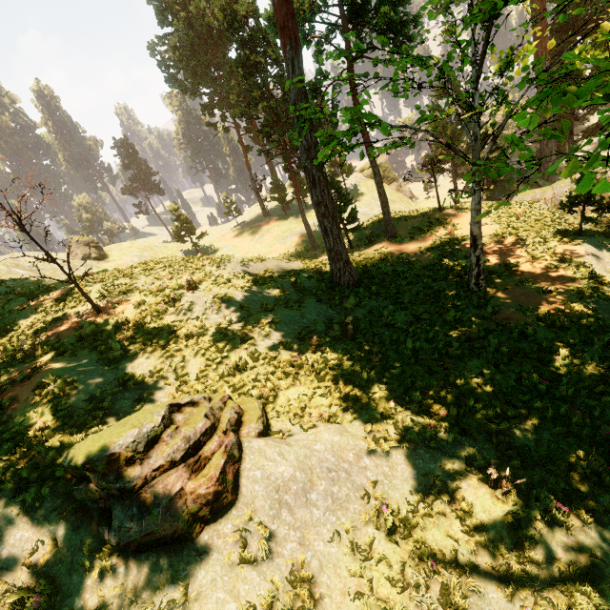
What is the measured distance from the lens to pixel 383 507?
19.7 ft

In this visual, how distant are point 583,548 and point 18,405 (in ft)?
43.1

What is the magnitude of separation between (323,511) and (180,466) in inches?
114

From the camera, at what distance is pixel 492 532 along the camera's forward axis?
5.77m

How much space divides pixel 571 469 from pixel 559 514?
103 centimetres

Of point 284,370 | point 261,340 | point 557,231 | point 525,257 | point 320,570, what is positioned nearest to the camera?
point 320,570

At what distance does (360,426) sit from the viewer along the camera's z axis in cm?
737

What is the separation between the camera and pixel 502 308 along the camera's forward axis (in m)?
11.2

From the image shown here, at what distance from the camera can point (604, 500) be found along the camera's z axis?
585 cm

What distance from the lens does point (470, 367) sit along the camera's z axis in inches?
350

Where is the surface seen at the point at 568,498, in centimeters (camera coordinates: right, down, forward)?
(513, 377, 593)

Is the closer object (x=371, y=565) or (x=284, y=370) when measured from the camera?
(x=371, y=565)

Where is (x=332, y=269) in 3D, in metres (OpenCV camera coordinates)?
(1.29, -1.70, 14.49)

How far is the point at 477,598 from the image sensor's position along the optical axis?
5164 mm

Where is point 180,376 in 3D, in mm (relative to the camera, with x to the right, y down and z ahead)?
(-3775, 2184, 9258)

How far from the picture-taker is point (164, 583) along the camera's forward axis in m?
4.96

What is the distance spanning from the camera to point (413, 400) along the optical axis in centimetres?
796

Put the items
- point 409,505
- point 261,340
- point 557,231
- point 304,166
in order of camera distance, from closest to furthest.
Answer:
point 409,505, point 261,340, point 304,166, point 557,231

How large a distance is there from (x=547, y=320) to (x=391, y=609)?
9.57 meters

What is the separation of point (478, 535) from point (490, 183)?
36392 mm

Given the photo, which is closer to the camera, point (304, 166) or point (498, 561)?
point (498, 561)

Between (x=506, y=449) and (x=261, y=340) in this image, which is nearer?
(x=506, y=449)

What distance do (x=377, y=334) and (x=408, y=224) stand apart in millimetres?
15848
